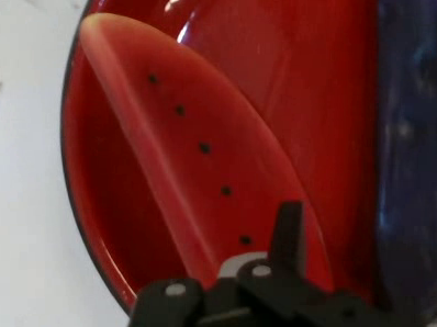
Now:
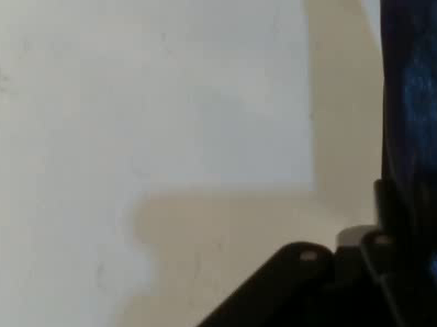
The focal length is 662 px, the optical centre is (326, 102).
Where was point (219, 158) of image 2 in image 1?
out of view
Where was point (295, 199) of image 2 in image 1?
out of view
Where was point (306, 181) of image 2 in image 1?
out of view
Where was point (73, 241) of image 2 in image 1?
out of view
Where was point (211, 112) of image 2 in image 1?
out of view
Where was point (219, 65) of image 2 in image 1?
out of view
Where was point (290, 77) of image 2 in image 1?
out of view
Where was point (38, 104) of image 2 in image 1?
out of view
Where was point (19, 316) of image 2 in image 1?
out of view
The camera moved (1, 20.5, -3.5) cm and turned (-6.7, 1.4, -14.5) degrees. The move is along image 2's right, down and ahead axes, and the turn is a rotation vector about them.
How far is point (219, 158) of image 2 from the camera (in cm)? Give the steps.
In image 1: out of view, so can't triangulate
Depth by eye ≈ 30.4 cm
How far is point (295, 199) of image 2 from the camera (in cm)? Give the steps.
In image 1: out of view, so can't triangulate
Depth by eye ≈ 30.0 cm
